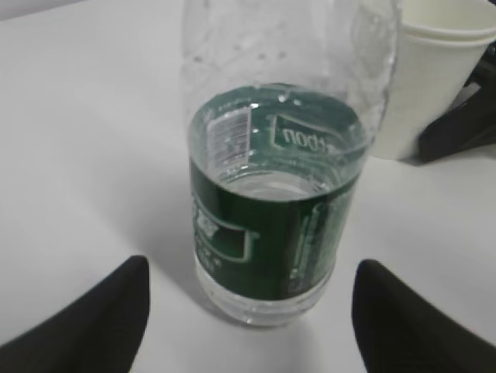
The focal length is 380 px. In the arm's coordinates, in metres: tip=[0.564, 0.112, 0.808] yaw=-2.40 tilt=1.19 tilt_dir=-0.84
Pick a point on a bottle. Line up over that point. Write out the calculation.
Bottle: pixel (275, 225)
Where the gripper would land: (255, 274)
Offset right in the picture: about 0.005 m
Offset up in the picture: about 0.004 m
Picture right, in the arm's axes = (cos(yaw), sin(yaw)) = (cos(-2.40), sin(-2.40)) = (-0.737, -0.675)
Picture up, in the arm's axes = (-sin(yaw), cos(yaw)) = (0.675, -0.737)
Move = offset right * picture right + offset up * picture up = 0.005 * (-0.737, -0.675) + 0.004 * (0.675, -0.737) = (-0.001, -0.006) m
New position = tip + move = (0.564, 0.112) + (-0.001, -0.006) = (0.563, 0.106) m
Distance to move = sqrt((-0.001)^2 + (-0.006)^2) = 0.006 m
Already lined up (within 0.02 m)? 0.006 < 0.02, so yes
